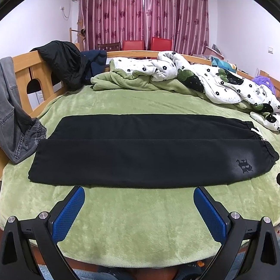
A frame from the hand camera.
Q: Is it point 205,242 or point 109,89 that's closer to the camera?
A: Point 205,242.
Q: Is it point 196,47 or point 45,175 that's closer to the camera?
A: Point 45,175.
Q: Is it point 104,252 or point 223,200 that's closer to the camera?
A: Point 104,252.
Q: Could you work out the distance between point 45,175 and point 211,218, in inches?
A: About 15.2 inches.
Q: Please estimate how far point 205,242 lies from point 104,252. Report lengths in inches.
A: About 8.2 inches.
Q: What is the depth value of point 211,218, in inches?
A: About 2.8 inches.
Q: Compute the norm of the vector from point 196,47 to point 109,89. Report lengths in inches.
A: About 86.1 inches.
